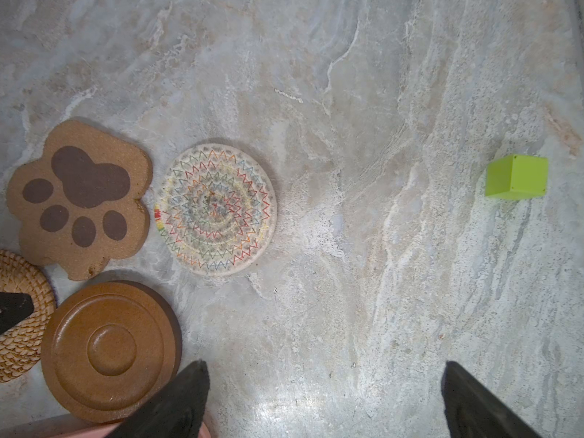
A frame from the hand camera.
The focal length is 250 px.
to line up with the gripper, the green block at (x=517, y=174) should go in the frame to the left.
For the green block at (x=517, y=174) to get to the paw coaster at (x=74, y=193), it must be dragged across the image to the left.
In this photo, the way the green block at (x=517, y=174) must go, left or right, to reach the wooden disc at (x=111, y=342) is left.
In this shot, the vertical image direction of the wooden disc with respect to the green block at (x=517, y=174) is down.
The vertical direction in the picture that takes the paw coaster at (x=74, y=193) to the wooden disc is down.
